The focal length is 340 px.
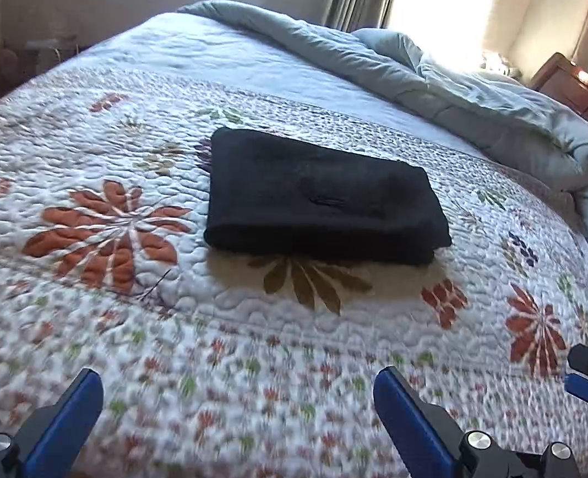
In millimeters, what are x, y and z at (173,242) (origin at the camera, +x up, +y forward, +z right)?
(-3, 332, -124)

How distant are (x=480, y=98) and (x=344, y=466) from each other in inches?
43.75

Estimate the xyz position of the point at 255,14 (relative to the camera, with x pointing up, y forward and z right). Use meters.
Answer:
(0.951, 1.189, -0.118)

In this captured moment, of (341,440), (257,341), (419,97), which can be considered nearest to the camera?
(341,440)

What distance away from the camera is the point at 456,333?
14.63 inches

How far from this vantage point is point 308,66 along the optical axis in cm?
109.4

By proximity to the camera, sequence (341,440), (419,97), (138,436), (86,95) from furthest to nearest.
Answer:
(419,97) → (86,95) → (341,440) → (138,436)

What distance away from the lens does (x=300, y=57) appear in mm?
1151

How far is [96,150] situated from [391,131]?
67.0 cm

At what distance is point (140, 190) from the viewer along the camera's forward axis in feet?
1.225

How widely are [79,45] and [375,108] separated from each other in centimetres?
208.1

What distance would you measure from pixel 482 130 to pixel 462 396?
0.893 m

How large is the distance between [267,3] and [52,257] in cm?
207.4

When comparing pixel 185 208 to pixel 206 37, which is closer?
pixel 185 208

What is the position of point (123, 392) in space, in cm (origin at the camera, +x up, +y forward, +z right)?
(-11.7, 21.4, -12.7)

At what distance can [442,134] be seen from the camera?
3.067 ft

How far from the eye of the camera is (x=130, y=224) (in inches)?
13.21

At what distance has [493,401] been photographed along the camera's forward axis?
12.54 inches

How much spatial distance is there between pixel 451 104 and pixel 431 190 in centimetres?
68.9

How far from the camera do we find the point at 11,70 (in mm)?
1496

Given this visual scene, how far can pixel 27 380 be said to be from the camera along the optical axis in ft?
0.614

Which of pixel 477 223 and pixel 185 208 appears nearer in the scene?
pixel 185 208

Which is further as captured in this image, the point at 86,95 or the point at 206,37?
the point at 206,37
